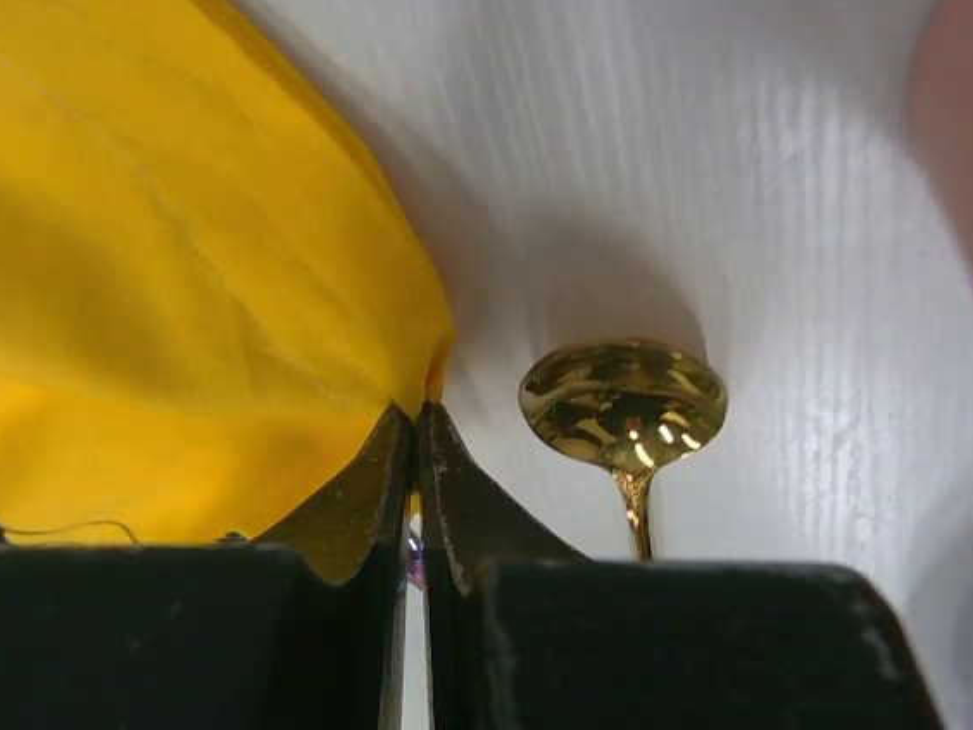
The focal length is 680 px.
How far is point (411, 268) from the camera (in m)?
0.141
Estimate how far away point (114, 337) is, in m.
0.159
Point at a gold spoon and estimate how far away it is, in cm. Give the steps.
Position in the image: (627, 406)
Endpoints: (590, 463), (709, 368)
Apparent size = sqrt((709 - 590)^2 + (463 - 368)^2) = 152 px
Physical size: about 3.4 cm
Distance = focal length * physical size / apparent size = 680 * 3.4 / 152 = 15.2 cm
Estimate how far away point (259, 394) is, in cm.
16.2
